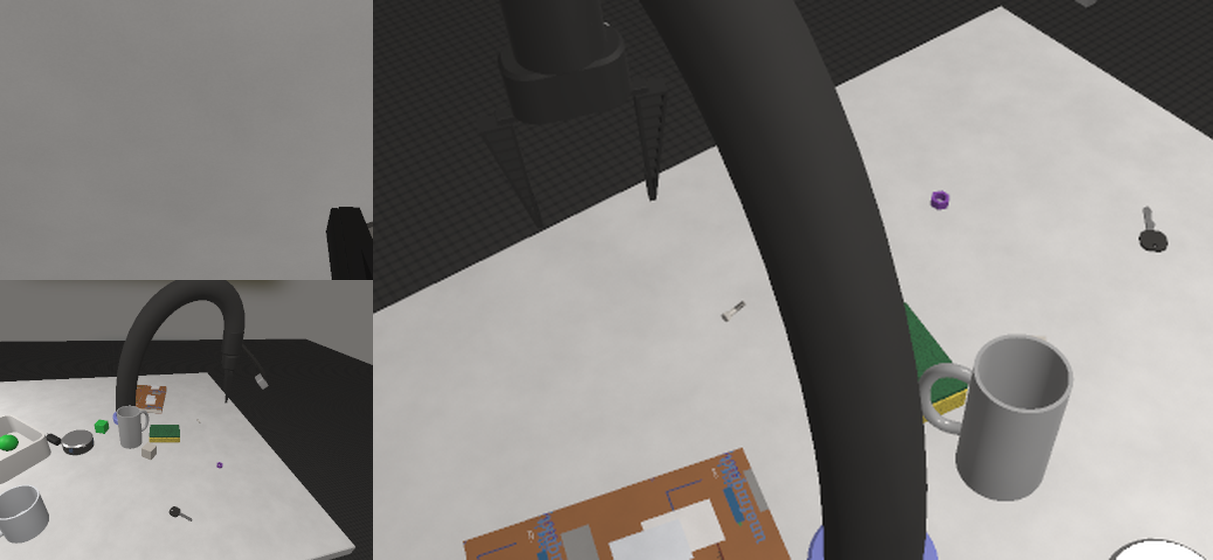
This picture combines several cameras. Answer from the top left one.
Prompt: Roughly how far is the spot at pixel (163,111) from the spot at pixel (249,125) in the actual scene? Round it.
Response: 3 cm

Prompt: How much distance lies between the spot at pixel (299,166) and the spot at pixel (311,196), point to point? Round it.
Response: 2 cm

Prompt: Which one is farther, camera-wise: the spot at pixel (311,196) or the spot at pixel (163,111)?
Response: the spot at pixel (311,196)

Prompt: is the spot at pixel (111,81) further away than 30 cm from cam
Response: no

